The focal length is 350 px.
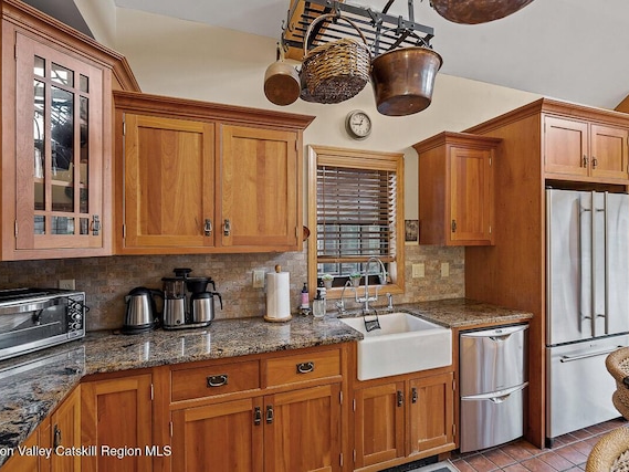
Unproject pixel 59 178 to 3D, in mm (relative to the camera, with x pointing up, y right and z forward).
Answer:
(258, -1142, 1571)

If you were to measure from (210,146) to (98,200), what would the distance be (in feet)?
2.12

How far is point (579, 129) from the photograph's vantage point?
2.52 meters

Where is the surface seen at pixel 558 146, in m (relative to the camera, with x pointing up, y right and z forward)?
(0.64, 1.75, 2.45)

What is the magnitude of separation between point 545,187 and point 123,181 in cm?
272

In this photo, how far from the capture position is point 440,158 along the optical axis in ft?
8.78

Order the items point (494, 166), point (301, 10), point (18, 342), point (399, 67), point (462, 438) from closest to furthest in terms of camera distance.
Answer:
point (399, 67), point (18, 342), point (301, 10), point (462, 438), point (494, 166)

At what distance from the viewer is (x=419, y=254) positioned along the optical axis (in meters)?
2.93

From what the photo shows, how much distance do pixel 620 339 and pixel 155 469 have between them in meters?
3.24

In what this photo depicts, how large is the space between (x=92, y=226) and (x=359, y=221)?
1.81 meters

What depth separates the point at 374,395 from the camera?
201cm

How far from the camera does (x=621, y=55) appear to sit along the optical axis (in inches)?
121

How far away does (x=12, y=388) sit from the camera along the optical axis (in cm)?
129

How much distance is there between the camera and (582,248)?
2.46 m

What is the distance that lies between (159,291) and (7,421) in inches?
42.9

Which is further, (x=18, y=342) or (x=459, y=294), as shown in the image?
(x=459, y=294)

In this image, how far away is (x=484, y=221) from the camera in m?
2.75

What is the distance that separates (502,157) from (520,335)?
1346 millimetres

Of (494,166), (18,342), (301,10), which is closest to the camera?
(18,342)

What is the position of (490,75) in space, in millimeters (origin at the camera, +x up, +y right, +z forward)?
(1440, 1581, 3093)

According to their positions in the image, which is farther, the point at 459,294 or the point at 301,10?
the point at 459,294

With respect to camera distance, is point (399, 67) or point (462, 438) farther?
point (462, 438)

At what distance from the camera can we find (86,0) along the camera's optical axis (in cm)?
175
